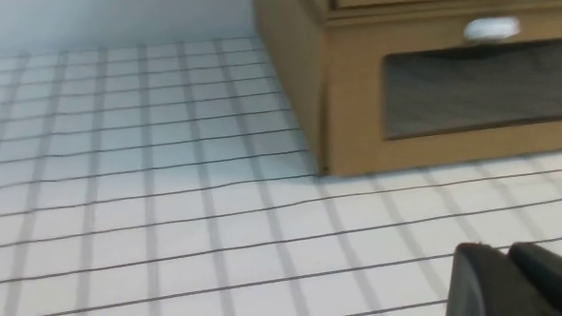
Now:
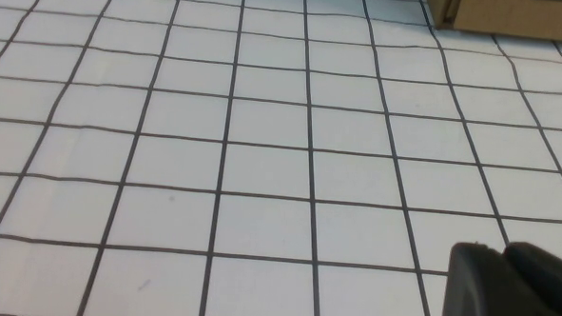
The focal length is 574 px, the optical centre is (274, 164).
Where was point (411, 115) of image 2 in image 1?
[311, 275]
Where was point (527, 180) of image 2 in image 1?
out of view
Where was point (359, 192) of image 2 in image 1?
out of view
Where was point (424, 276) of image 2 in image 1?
out of view
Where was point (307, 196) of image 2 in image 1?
out of view
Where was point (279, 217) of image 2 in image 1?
out of view
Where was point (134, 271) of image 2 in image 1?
out of view
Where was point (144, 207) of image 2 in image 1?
out of view
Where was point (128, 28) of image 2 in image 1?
[48, 248]
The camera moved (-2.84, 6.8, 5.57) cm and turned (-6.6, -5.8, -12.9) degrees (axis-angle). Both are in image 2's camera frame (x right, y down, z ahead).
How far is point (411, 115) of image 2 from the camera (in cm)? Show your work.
In image 1: (311, 275)
Lens distortion: small
Without the rotation = (311, 275) rotated by (6.6, 5.8, 12.9) degrees = (350, 221)
Shift in y = 221 - 115 = 106 px
Pixels from centre = 221 - 164 = 57 px
Depth = (focal length * move down - pixels from centre * move ahead) / shift = (574 * 6.8 - 57 * 5.57) / 106 = (3903.2 - 317.49) / 106 = 3585.71 / 106 = 33.8 cm
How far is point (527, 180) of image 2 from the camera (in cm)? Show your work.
In image 1: out of view, so can't triangulate
Estimated depth ≈ 31.3 cm
